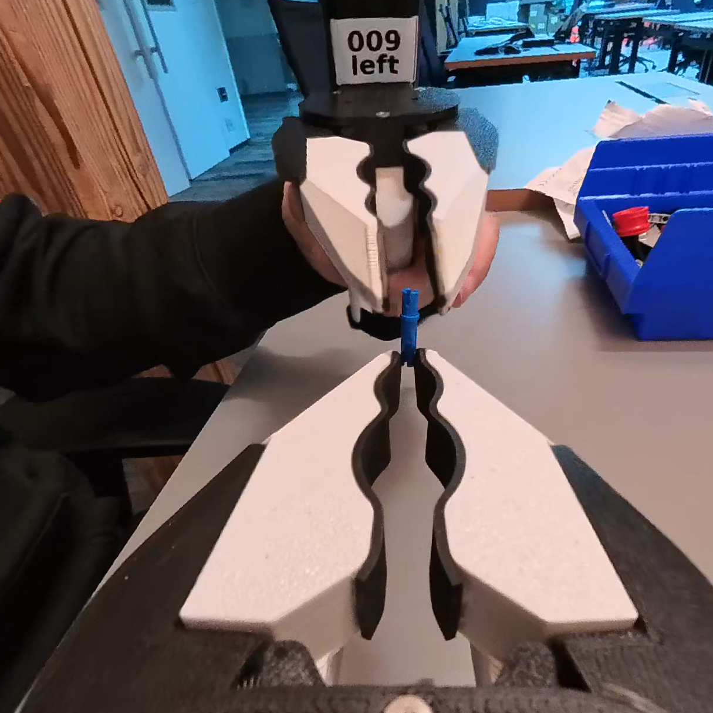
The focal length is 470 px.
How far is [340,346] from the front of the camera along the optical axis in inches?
15.80

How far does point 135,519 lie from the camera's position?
368 mm

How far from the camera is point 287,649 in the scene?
58 millimetres

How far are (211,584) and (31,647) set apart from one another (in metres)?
0.228

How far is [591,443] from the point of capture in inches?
10.50

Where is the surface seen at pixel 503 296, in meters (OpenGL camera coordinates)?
(0.141, 0.055, -0.435)

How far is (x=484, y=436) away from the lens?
93 millimetres

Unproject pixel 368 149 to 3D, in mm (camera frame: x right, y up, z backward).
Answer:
(7, 79, -191)

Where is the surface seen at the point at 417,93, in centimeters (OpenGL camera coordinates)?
(3.1, 12.1, -23.0)

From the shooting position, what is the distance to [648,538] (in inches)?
2.67

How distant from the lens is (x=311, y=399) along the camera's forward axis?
0.345m

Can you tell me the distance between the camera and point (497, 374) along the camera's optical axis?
0.338 meters

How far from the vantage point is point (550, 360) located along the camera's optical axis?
0.343 metres

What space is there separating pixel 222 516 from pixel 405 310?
81mm
